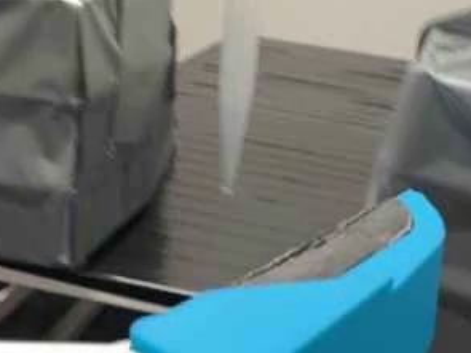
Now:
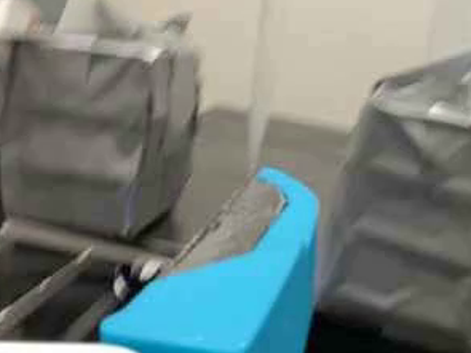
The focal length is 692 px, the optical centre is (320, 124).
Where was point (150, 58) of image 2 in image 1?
[79, 1]
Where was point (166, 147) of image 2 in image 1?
[121, 131]
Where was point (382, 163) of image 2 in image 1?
[440, 172]
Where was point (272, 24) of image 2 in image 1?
out of view
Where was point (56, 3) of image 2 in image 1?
out of view
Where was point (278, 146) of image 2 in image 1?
[304, 89]
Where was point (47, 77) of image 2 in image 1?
out of view
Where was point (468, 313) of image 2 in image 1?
out of view
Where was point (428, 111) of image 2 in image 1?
out of view
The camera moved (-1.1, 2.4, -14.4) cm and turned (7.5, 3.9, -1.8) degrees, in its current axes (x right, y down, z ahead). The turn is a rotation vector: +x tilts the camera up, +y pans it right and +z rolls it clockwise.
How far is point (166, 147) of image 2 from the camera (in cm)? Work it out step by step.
Match in image 1: (121, 131)
Lens distortion: small
Corrected for the turn = (121, 131) rotated by (-7.5, -3.9, 1.8) degrees = (65, 216)
Disparity in x = 65 − 166 = -101 px
Pixels from centre = 65 − 320 = -255 px
Depth = (focal length × move right − pixels from centre × move ahead) ÷ disparity = (692 × (-1.1) − (-255) × (-14.4)) ÷ (-101) = (-761.2 − 3672) ÷ (-101) = -4433.2 ÷ (-101) = 43.9 cm
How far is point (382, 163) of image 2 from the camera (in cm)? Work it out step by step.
Match in image 1: (440, 172)
Lens distortion: small
Corrected for the turn = (440, 172) rotated by (-7.5, -3.9, 1.8) degrees = (391, 267)
Disparity in y = 267 − 163 = 104 px
Pixels from centre = 267 − 124 = 143 px
Depth = (focal length × move down − pixels from centre × move ahead) ÷ disparity = (692 × 2.4 − 143 × (-14.4)) ÷ 104 = (1660.8 − (-2059.2)) ÷ 104 = 3720 ÷ 104 = 35.8 cm
